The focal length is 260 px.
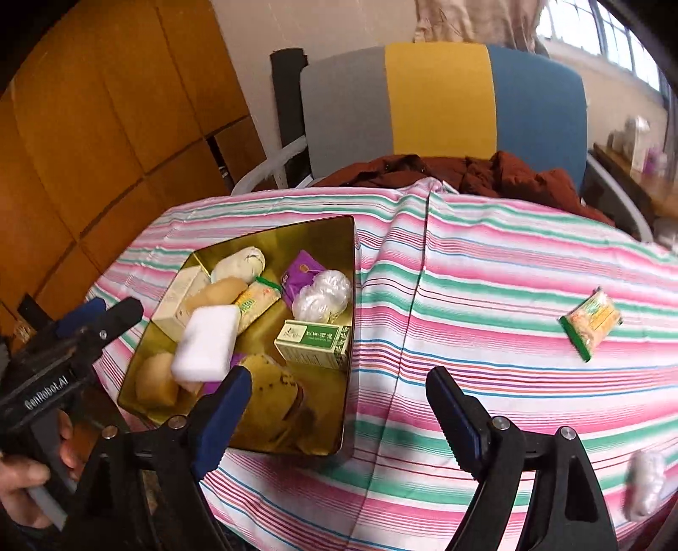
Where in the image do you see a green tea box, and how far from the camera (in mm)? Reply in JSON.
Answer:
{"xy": [314, 340], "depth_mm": 232}

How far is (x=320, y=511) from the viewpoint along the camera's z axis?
0.156 m

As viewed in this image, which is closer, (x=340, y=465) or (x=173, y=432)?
(x=173, y=432)

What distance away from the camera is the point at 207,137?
0.999m

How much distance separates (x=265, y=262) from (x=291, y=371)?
0.192 metres

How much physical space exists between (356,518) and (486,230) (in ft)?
1.251

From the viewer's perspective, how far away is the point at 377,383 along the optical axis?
0.220m

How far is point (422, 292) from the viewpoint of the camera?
0.279 metres

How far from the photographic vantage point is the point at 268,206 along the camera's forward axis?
0.525m

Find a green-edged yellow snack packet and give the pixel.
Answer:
(591,321)

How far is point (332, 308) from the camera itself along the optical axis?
0.873 feet

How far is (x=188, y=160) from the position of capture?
3.102 ft

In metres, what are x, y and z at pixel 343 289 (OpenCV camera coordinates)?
(0.005, -0.007, 0.267)

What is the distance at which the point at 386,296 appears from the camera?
277 mm

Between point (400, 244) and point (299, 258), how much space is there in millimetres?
132

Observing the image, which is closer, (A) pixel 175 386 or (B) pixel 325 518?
(B) pixel 325 518

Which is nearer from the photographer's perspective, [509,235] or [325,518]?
[325,518]

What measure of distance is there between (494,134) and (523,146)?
0.113m

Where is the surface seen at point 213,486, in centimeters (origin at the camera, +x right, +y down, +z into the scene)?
(-12.1, 18.5, 18.2)
